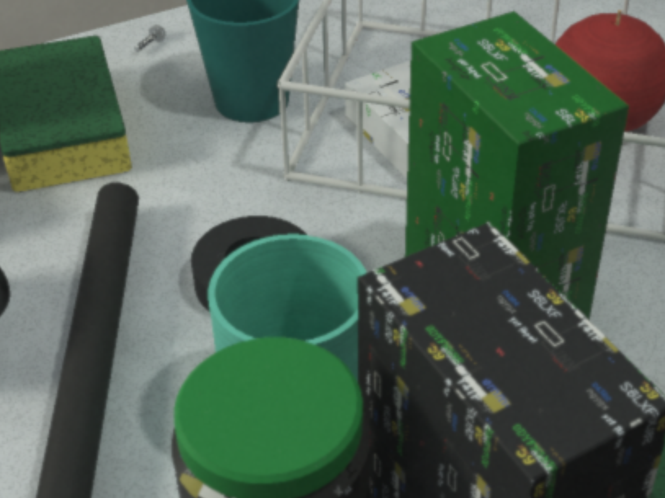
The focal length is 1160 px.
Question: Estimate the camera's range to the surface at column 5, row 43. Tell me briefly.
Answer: Close to 109.5 cm.

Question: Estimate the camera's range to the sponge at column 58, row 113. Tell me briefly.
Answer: Close to 73.0 cm.

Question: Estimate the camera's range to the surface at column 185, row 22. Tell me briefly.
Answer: Close to 87.0 cm.

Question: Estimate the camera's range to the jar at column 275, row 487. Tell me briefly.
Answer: Close to 39.7 cm.

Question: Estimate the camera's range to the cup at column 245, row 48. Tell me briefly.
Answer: Close to 72.7 cm.

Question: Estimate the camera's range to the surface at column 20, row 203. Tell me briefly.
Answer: Close to 72.0 cm.

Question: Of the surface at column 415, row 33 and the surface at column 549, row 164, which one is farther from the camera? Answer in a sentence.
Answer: I'd go with the surface at column 415, row 33.

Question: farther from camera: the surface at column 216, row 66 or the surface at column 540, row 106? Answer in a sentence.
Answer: I'd go with the surface at column 216, row 66.

